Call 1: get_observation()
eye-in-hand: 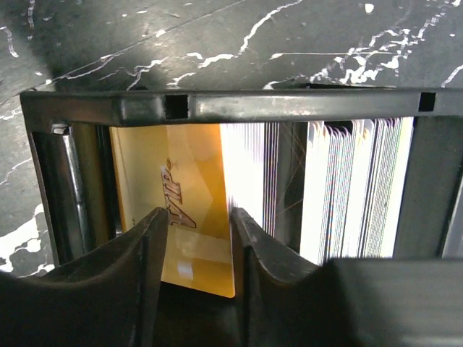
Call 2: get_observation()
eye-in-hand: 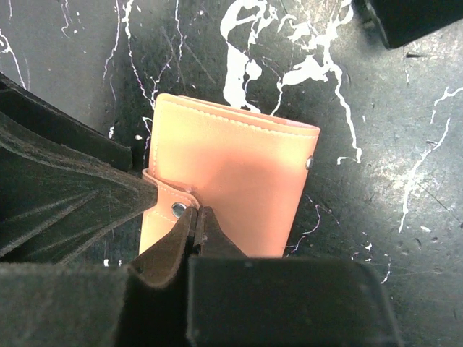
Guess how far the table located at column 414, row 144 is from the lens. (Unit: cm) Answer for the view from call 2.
13.8 cm
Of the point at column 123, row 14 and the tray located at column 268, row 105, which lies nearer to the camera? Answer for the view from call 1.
The tray located at column 268, row 105
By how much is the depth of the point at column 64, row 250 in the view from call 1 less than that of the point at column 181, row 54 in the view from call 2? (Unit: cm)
3.3 cm
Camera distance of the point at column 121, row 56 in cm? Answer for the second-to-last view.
15.2 cm
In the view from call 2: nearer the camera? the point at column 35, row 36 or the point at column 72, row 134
The point at column 72, row 134
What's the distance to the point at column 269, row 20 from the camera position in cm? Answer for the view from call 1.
16.8 cm
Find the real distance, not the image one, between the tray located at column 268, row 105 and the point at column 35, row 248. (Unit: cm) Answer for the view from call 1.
15.3 cm
